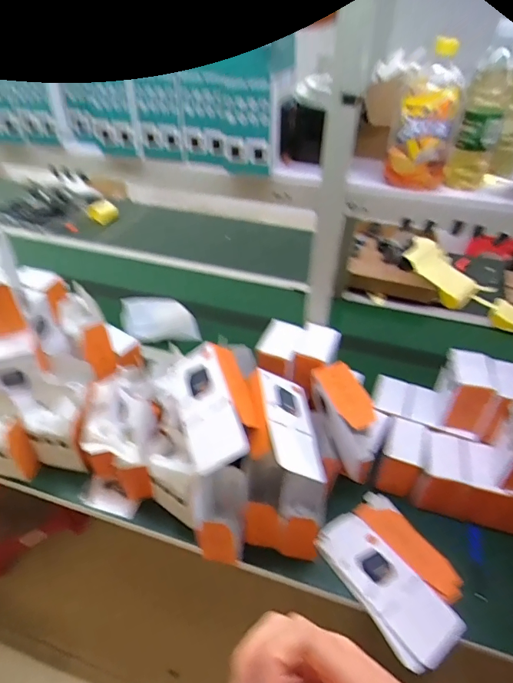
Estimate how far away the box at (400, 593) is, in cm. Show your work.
Opposite edges: (334, 518), (441, 664)
Actual size ~ 30.4 cm
Size in pixels = sqrt((441 - 334)**2 + (664 - 518)**2) = 181 px
Focal length ~ 430 px
Distance = focal length * actual size / size in pixels = 430 * 30.4 / 181 = 72.2 cm
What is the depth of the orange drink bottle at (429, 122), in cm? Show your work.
Opposite edges: (445, 36), (409, 189)
Actual size ~ 24.1 cm
Size in pixels = sqrt((445 - 409)**2 + (189 - 36)**2) = 157 px
Distance = focal length * actual size / size in pixels = 430 * 24.1 / 157 = 66.0 cm
